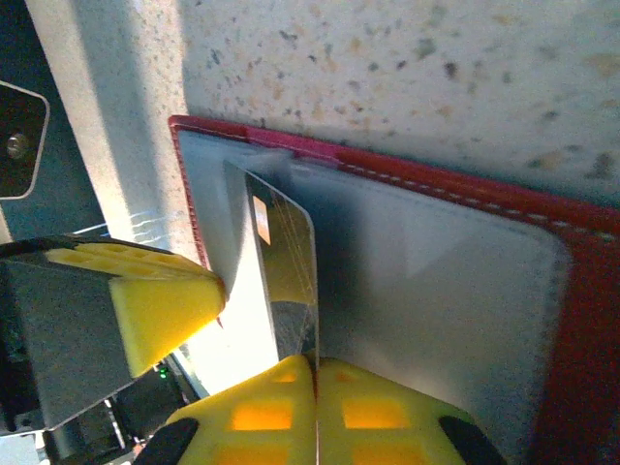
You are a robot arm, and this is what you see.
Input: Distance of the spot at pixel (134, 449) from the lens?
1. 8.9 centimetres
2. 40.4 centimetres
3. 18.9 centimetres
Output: 2
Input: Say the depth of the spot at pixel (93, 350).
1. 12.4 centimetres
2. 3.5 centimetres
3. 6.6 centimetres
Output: 1
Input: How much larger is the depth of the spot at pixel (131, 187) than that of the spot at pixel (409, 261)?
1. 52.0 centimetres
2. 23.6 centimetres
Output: 2
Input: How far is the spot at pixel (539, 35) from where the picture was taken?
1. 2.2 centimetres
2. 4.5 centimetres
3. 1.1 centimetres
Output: 2
